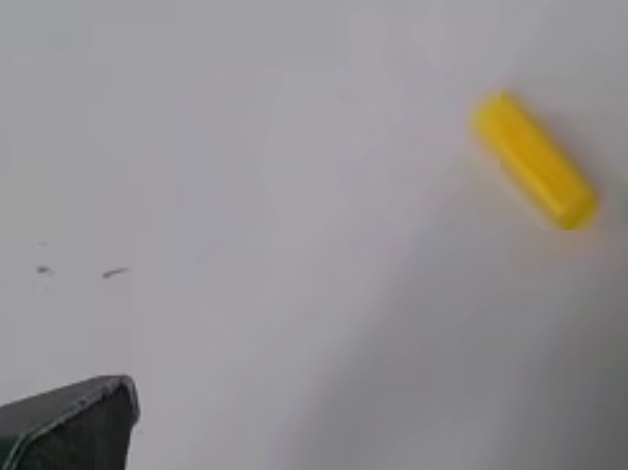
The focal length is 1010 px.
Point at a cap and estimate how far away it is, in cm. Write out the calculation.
Pixel: (532, 159)
Opposite edges: (482, 103), (589, 220)
Size in the image = sqrt((589 - 482)**2 + (220 - 103)**2) = 159 px
Physical size ~ 3.5 cm
Depth = focal length * physical size / size in the image = 1010 * 3.5 / 159 = 22.2 cm
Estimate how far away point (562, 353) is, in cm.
19.4
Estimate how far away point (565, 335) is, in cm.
19.6
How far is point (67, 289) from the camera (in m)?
0.23
